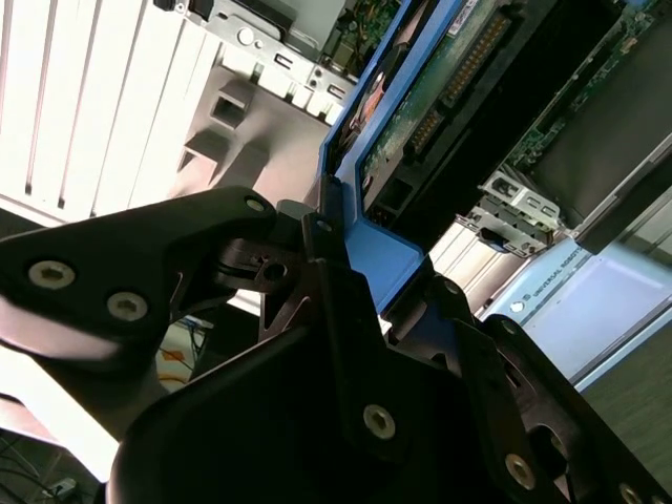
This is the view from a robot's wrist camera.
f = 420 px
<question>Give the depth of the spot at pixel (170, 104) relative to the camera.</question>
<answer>44.7 cm.</answer>
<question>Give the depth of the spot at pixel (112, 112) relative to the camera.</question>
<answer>45.6 cm.</answer>
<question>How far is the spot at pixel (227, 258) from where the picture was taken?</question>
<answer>10.5 cm.</answer>
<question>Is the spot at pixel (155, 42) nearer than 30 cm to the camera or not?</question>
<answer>No.</answer>
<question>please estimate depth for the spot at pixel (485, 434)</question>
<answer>7.4 cm.</answer>
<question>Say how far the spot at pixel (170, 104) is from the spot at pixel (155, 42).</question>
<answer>6.1 cm.</answer>
